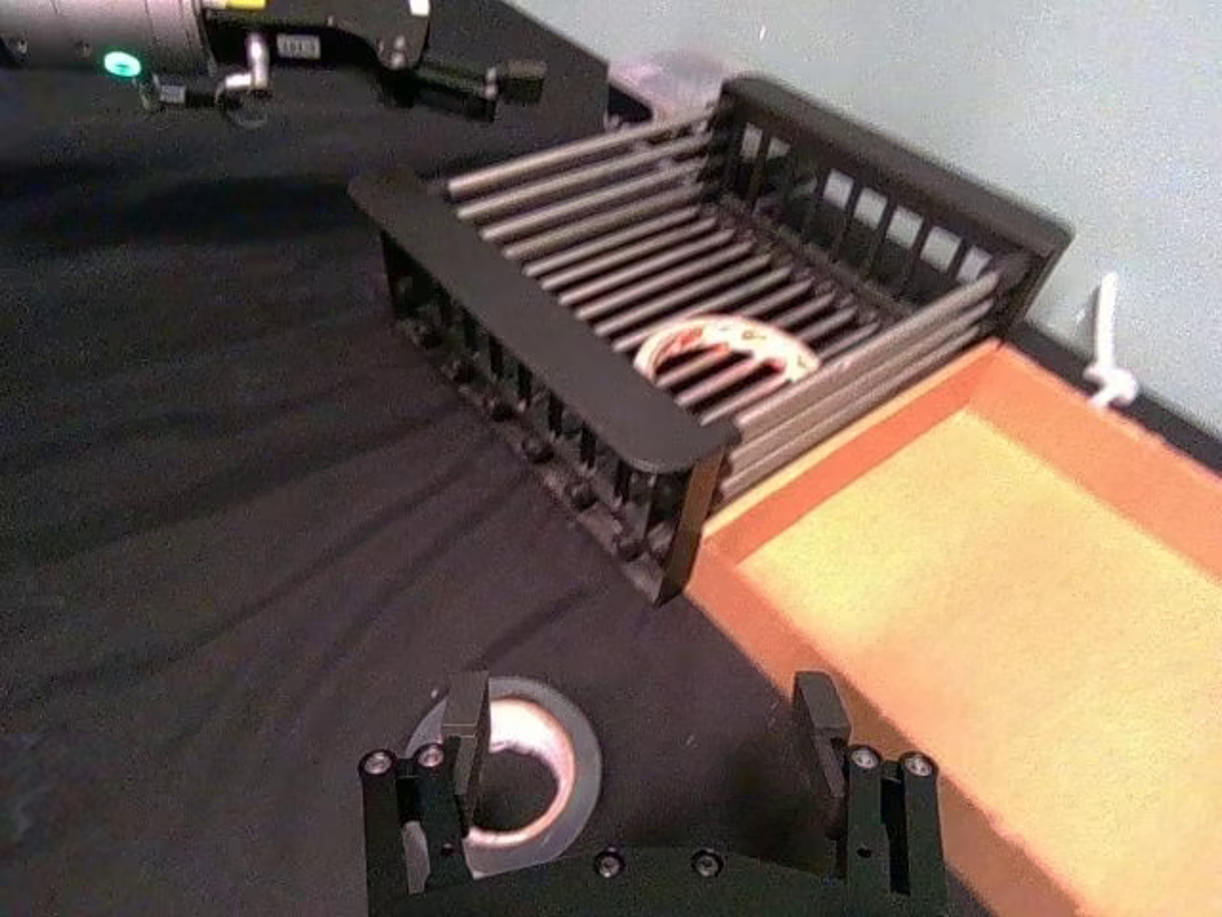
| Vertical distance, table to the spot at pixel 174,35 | 13 cm |
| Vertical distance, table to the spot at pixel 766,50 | 7 cm |
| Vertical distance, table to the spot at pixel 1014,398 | 2 cm |
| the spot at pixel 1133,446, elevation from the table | 3 cm |
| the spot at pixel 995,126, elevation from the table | 8 cm |
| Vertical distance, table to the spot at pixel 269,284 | 0 cm |
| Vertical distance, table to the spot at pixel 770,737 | 0 cm |
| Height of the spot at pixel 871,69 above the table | 8 cm |
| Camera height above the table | 25 cm |
